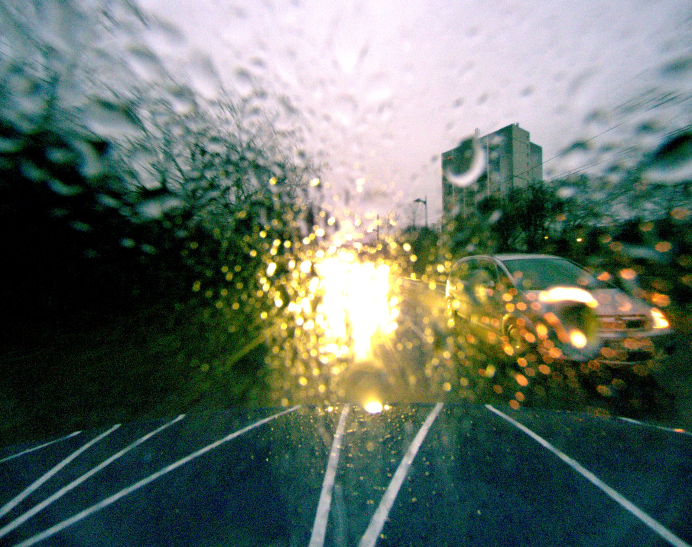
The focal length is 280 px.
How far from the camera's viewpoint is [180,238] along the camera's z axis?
1220 centimetres

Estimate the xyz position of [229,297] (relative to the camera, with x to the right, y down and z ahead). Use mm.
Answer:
(-4691, 954, 11222)

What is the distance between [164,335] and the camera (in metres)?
6.07

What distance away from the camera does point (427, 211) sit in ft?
68.9

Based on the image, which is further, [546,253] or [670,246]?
[546,253]

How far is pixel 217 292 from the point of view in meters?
11.4

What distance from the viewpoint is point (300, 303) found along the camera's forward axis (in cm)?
1050

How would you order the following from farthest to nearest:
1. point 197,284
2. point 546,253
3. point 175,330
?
point 546,253, point 197,284, point 175,330

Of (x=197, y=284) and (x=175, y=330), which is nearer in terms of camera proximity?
(x=175, y=330)

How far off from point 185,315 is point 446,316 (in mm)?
7184

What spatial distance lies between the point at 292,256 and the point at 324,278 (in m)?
8.57

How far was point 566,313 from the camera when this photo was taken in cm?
424

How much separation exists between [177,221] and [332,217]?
120 feet

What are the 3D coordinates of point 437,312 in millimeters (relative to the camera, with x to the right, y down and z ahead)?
(2490, 1063, 7482)

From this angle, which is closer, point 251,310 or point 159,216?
point 251,310

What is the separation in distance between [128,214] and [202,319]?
5.28m

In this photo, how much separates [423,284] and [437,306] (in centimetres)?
1123

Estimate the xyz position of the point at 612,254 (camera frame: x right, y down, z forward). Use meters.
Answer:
(28.96, -2.06, 29.53)

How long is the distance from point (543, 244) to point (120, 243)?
2271 inches

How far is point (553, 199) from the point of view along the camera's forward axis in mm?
36854

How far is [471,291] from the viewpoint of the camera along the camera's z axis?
5.52m

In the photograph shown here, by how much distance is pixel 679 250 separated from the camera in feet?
80.0

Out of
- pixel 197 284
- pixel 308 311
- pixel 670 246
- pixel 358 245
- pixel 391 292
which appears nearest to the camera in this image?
pixel 308 311
